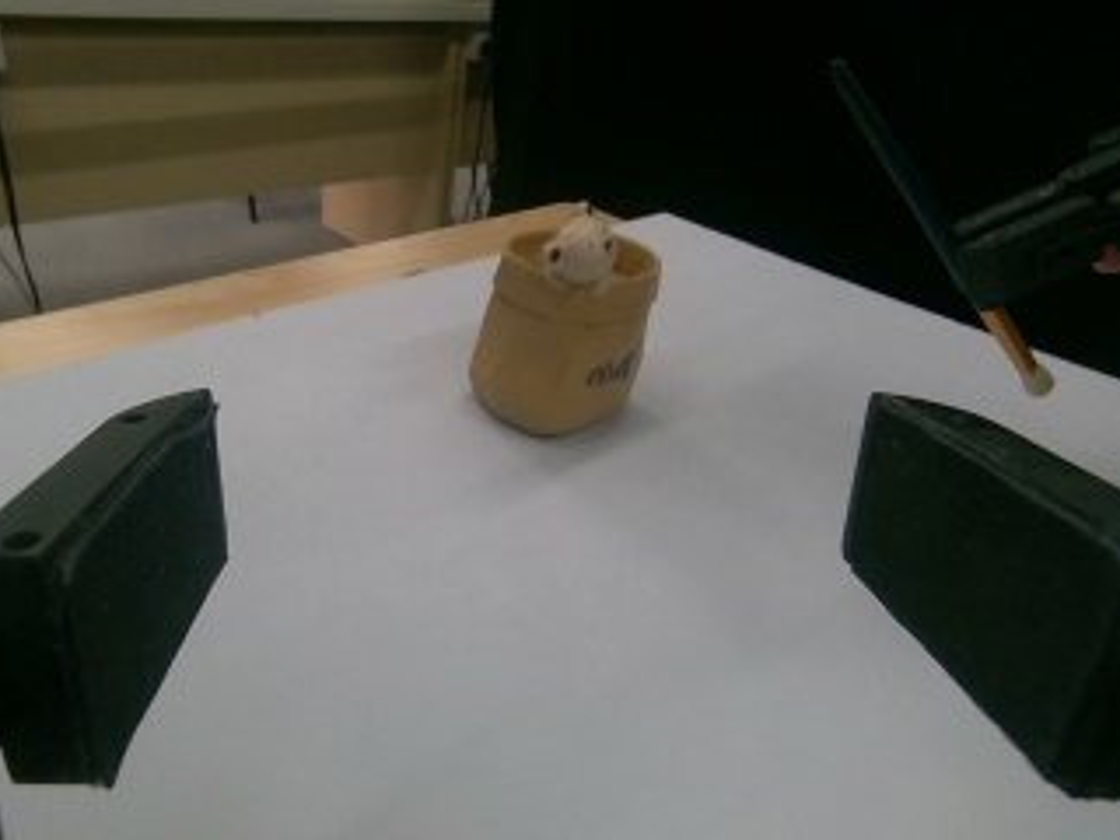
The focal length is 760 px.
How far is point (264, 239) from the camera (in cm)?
232.5
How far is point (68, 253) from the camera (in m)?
2.142
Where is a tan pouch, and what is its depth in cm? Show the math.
Location: (558, 351)
Opposite edges: (488, 310), (643, 353)
Size in the image = sqrt((643 - 488)**2 + (353 - 310)**2) = 161 px
Real size ~ 7.6 cm
Distance = focal length * real size / size in the image = 760 * 7.6 / 161 = 35.9 cm
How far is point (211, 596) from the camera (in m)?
0.258
